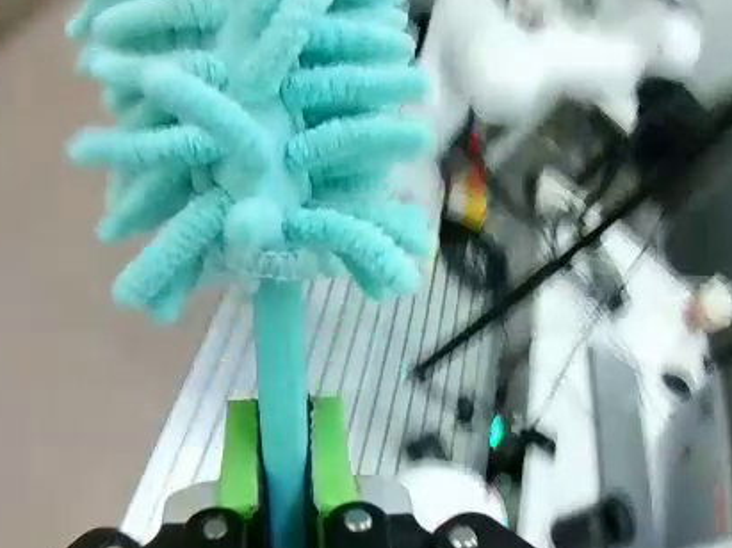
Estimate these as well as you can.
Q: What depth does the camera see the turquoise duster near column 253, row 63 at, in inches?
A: About 4.1 in
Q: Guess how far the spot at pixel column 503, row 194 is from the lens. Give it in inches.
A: About 49.7 in
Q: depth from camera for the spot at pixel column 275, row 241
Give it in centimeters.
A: About 11.3 cm
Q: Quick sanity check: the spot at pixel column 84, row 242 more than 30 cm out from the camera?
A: Yes
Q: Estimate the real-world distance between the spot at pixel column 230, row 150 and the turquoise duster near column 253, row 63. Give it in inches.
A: About 0.6 in
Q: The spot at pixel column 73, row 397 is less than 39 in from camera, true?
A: Yes
